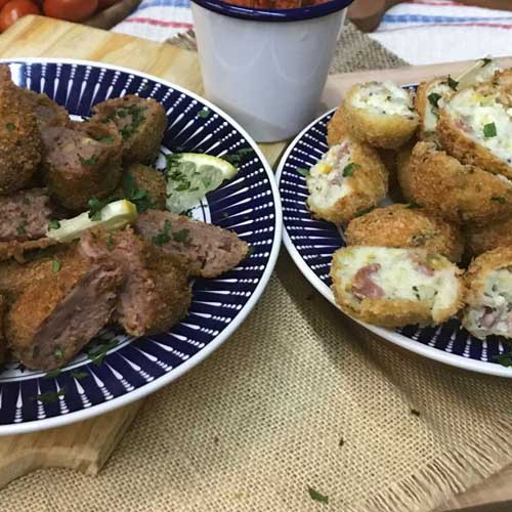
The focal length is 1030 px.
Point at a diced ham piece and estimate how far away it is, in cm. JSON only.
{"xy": [367, 283], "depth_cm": 48.7}
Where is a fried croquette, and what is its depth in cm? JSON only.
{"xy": [395, 285], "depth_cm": 48.6}
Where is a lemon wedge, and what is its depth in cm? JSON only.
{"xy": [98, 220], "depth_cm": 49.5}
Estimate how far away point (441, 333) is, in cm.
49.1
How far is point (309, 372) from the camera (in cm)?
51.3
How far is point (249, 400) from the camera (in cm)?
49.9
